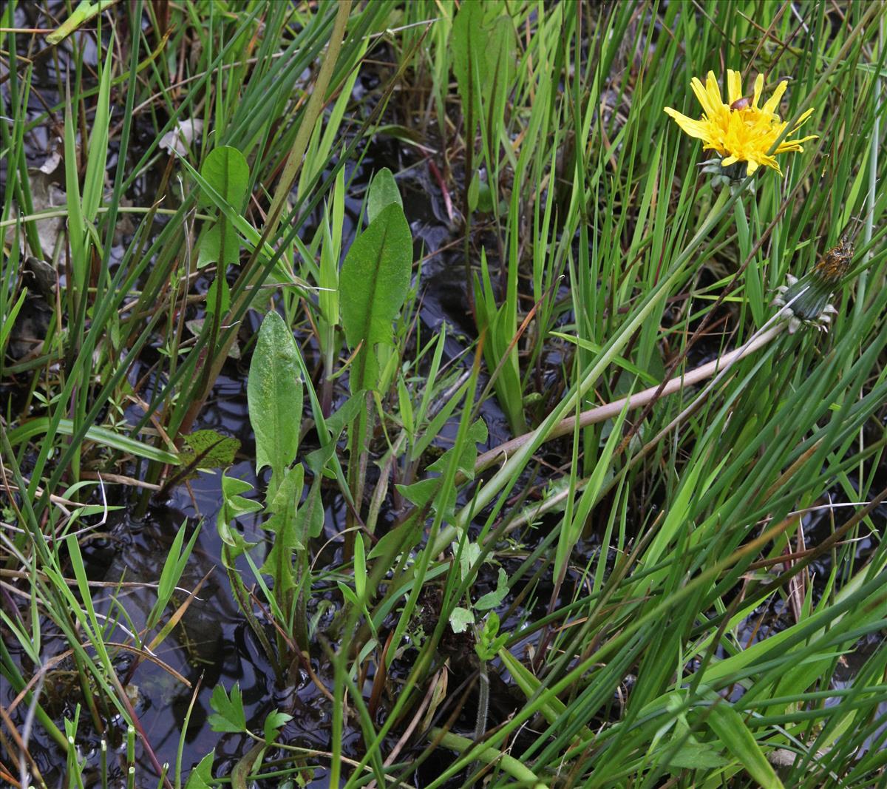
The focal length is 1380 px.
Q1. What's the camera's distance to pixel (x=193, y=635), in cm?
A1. 40.9 centimeters

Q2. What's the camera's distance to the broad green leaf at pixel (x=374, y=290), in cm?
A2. 40.3 centimeters

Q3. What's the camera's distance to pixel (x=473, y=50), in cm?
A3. 50.7 centimeters

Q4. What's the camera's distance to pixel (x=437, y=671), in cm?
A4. 39.3 centimeters

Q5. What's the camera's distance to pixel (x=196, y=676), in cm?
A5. 40.1 centimeters

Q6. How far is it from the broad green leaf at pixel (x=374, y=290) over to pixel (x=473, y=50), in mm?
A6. 145 millimeters

